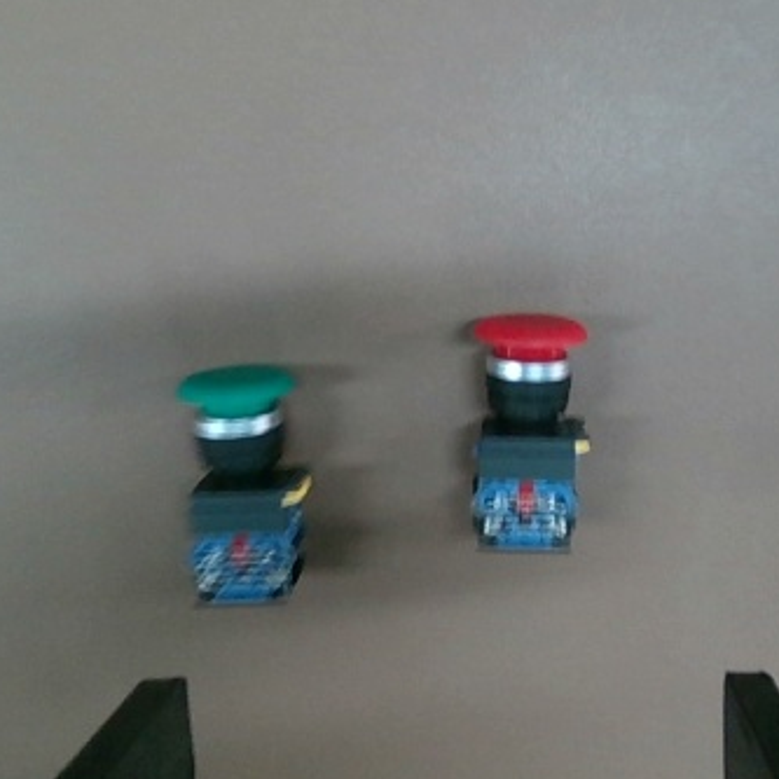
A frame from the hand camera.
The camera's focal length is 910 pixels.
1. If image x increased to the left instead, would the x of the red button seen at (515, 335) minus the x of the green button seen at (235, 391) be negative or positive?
negative
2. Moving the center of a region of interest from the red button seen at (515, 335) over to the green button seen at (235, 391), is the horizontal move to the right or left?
left
